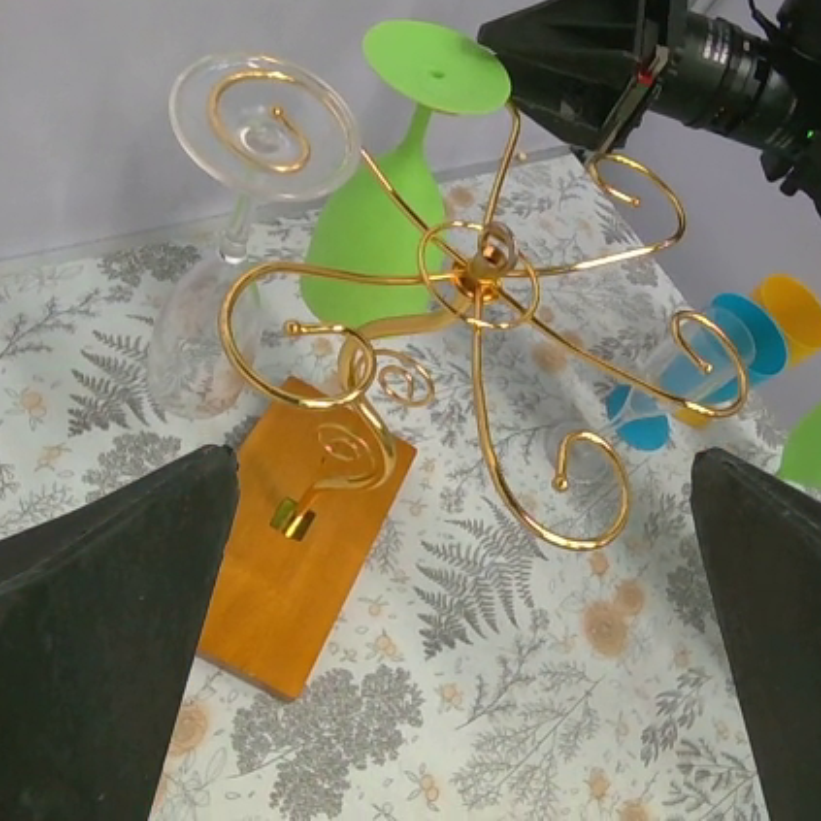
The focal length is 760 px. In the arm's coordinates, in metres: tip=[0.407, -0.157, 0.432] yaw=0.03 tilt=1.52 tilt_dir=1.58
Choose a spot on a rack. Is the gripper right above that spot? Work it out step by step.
Rack: at (484, 262)
Spot straight below the gripper: (167, 768)
Offset right in the image: about 0.047 m
Offset up in the image: about 0.146 m
Image right, in the arm's axes = (cos(yaw), sin(yaw)) = (cos(0.03), sin(0.03)) = (1.000, 0.030)
Image up, in the arm's axes = (-sin(yaw), cos(yaw)) = (-0.030, 1.000)
Move = offset right * image right + offset up * image up = 0.047 * (1.000, 0.030) + 0.146 * (-0.030, 1.000) = (0.043, 0.147) m
Goal = tip + move = (0.407, -0.157) + (0.043, 0.147) = (0.450, -0.010) m
Length of the move = sqrt(0.043^2 + 0.147^2) = 0.153 m
Lined up (within 0.02 m)? 0.153 >= 0.02, so no
